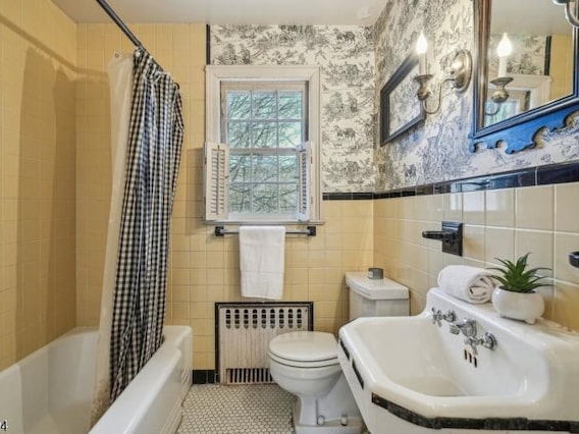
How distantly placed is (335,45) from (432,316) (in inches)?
71.6

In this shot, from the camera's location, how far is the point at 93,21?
2.03 metres

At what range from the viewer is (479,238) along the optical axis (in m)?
1.10

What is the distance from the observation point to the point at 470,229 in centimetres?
114

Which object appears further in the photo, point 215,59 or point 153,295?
point 215,59

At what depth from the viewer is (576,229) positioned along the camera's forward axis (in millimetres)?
761

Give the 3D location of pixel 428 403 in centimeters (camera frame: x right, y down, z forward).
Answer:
(28, 38, 65)

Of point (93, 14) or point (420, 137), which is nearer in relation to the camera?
point (420, 137)

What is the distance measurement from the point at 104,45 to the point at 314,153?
1585 millimetres

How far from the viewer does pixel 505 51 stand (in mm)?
992

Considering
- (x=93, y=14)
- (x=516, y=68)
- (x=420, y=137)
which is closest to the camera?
(x=516, y=68)

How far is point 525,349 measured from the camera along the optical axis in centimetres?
73

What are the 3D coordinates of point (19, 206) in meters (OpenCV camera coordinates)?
(-1.38, -0.05, 1.55)

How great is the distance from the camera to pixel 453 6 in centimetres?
126

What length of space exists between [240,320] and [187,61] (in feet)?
5.85

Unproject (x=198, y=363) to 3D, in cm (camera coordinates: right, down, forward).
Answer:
(-62, 99, 210)

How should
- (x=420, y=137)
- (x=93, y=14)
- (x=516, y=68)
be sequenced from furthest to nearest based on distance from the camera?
1. (x=93, y=14)
2. (x=420, y=137)
3. (x=516, y=68)

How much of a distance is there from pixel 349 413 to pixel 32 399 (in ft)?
5.27

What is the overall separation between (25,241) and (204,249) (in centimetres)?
95

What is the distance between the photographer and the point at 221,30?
2087 millimetres

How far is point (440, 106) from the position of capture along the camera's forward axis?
1353 mm

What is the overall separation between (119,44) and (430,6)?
1906 mm

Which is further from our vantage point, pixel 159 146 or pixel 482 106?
pixel 159 146
